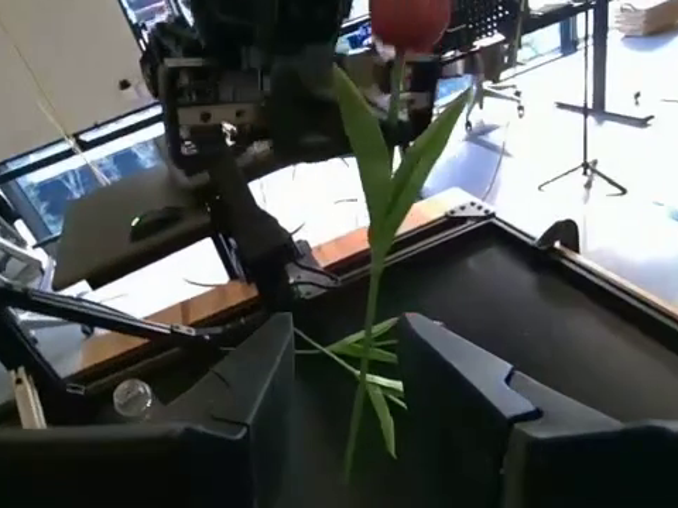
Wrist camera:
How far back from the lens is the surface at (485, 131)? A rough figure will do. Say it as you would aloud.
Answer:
Eleven feet.
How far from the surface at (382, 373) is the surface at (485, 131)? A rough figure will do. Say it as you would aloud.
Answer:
Eleven feet.
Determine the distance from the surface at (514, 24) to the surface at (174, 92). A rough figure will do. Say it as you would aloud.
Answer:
Eight feet.
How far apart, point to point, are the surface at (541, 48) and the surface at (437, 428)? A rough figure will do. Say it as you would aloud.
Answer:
Fifteen feet.
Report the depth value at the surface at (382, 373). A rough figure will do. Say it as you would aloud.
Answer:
Two feet.
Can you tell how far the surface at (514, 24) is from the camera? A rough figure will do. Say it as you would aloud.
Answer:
Eight feet.
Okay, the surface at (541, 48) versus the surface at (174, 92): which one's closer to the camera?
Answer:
The surface at (174, 92).
